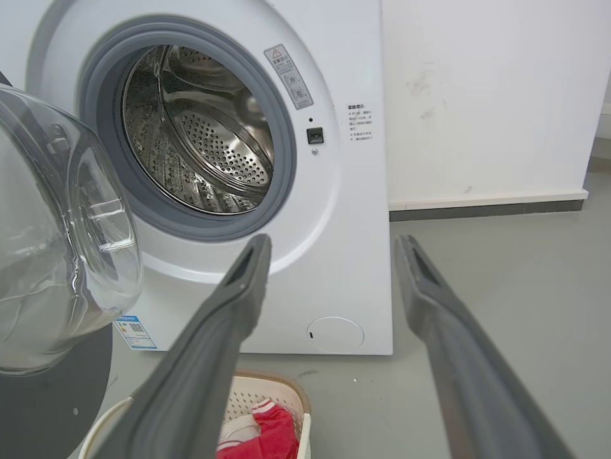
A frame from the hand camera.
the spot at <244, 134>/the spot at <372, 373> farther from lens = spot at <244, 134>
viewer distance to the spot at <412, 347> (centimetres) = 68.3
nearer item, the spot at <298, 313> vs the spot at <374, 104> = spot at <374, 104>
